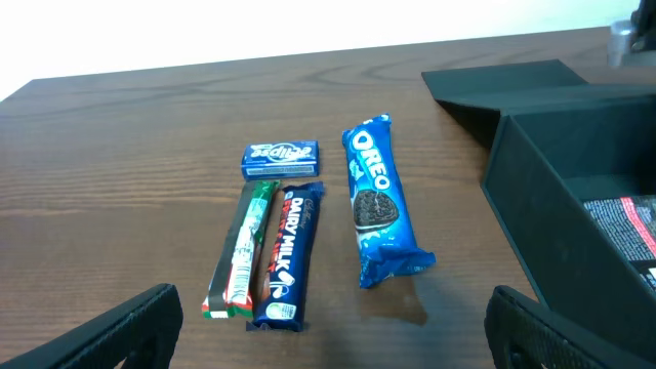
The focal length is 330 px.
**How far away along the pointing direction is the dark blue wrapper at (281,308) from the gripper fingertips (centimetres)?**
The dark blue wrapper at (281,308) is 9.5 centimetres ahead.

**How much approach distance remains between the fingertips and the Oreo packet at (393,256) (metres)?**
About 0.114 metres along the axis.

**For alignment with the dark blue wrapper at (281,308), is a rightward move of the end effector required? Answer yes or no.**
no

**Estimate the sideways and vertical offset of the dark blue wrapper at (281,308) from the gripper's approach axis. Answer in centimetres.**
The in-plane displacement from the gripper axis to the dark blue wrapper at (281,308) amounts to 3.3 centimetres to the left and 10.2 centimetres down.

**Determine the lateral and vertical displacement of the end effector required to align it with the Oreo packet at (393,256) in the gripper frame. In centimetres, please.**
The in-plane displacement from the gripper axis to the Oreo packet at (393,256) amounts to 4.3 centimetres to the right and 7.3 centimetres down.

